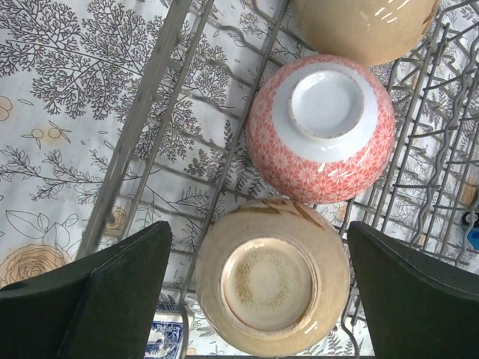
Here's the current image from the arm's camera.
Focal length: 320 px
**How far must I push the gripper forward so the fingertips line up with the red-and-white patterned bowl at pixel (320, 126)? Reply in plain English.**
The red-and-white patterned bowl at pixel (320, 126) is 7.7 centimetres ahead.

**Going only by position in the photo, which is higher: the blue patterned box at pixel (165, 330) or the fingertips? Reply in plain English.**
In the photo, the fingertips appear higher than the blue patterned box at pixel (165, 330).

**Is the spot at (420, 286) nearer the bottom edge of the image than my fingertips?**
Yep.

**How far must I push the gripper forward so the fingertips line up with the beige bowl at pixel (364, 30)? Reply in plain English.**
The beige bowl at pixel (364, 30) is 14.5 centimetres ahead.

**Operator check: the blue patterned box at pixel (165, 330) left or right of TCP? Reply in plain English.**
Left.

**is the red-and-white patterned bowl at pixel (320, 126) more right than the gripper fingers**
yep

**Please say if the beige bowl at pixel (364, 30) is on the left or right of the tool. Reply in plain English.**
Right, no doubt.

